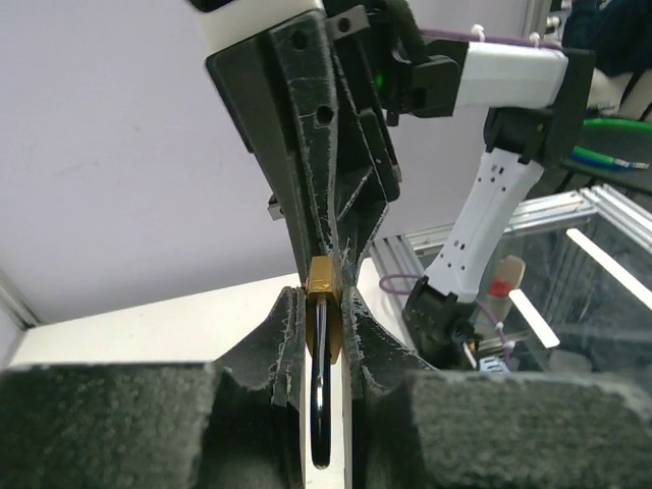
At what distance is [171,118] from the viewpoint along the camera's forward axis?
2.089 feet

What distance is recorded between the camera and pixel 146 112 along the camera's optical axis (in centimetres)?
62.4

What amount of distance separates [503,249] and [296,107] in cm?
73.2

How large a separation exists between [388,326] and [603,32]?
1402 millimetres

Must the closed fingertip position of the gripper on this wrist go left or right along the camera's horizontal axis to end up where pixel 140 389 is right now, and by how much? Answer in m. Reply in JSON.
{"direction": "left", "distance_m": 0.016}

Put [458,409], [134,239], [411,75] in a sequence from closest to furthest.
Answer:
1. [458,409]
2. [411,75]
3. [134,239]

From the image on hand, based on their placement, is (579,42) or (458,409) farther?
(579,42)

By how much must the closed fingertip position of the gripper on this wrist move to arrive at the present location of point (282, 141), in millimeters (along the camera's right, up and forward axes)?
(-19, 64, 23)

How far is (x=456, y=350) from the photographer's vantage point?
0.578 metres

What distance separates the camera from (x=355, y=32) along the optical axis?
0.587 ft

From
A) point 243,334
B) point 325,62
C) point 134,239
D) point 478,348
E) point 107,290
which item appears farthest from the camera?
point 107,290

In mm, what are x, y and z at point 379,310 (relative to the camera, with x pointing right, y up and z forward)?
(95, -110, 716)

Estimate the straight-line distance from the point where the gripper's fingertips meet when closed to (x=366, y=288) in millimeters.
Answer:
618

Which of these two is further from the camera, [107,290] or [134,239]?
[107,290]

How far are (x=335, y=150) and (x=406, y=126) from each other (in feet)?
1.951

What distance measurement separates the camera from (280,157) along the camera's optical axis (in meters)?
0.172

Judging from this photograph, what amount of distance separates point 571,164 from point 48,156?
1149mm

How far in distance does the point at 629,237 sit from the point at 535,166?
0.489 metres

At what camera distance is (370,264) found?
81.2 cm

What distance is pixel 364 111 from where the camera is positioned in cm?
19.8

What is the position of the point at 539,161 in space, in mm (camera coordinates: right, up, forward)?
(242, 99, 451)

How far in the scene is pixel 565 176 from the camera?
1025 mm

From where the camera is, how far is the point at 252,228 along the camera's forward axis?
2.593ft

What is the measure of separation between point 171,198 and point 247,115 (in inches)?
23.54

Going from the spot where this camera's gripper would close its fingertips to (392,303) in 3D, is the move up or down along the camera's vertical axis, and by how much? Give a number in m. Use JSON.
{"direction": "down", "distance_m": 0.080}

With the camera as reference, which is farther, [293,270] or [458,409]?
[293,270]

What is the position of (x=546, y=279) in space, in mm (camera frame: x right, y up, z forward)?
(401, -57, 722)
